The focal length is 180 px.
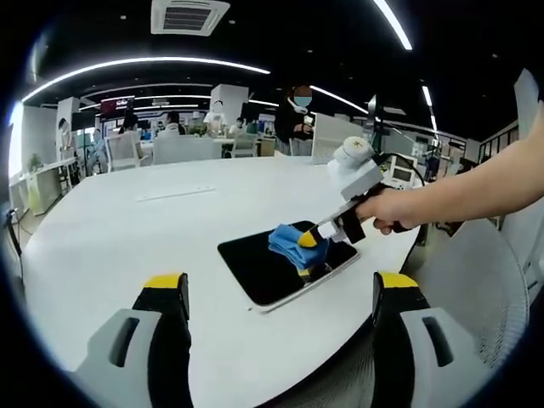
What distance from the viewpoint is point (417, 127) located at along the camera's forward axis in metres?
4.226

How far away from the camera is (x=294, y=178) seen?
851 mm

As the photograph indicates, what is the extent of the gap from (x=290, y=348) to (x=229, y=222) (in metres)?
0.308

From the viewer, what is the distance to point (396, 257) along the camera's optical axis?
313mm

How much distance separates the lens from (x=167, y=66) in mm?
3065

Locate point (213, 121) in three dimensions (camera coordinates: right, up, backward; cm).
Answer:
(-130.0, 156.4, -309.2)

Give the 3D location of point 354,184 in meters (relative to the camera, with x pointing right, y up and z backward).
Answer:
(0.097, 0.023, -0.224)

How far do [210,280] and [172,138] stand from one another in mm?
1087

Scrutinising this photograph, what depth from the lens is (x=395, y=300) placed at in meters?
0.066

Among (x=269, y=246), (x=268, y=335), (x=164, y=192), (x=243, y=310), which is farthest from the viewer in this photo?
(x=164, y=192)

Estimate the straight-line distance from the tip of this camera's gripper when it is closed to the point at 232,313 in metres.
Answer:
0.124

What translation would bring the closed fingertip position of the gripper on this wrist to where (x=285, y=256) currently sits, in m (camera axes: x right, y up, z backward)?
(0.010, -0.045, -0.180)

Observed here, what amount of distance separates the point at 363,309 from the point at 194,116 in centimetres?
685.2

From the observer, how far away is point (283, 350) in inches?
5.78

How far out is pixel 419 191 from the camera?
0.584 feet

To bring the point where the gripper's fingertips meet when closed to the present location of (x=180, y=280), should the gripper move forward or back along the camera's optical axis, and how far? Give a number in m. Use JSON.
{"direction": "back", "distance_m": 0.037}

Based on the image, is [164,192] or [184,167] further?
[184,167]

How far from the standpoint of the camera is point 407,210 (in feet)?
0.606

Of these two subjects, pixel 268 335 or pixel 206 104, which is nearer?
pixel 268 335

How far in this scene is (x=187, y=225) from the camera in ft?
1.197

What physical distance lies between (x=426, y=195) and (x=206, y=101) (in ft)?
22.834

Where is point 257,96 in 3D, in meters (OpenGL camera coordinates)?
(-0.767, 3.557, -5.340)

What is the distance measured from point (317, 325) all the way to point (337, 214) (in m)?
0.153

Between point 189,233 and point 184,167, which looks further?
point 184,167

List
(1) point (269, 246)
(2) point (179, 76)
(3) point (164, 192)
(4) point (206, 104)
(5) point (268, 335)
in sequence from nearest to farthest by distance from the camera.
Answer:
1. (5) point (268, 335)
2. (1) point (269, 246)
3. (3) point (164, 192)
4. (2) point (179, 76)
5. (4) point (206, 104)

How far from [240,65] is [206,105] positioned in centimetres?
249.7

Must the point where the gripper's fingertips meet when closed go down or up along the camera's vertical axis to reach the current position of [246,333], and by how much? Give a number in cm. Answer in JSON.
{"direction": "down", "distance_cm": 10.1}
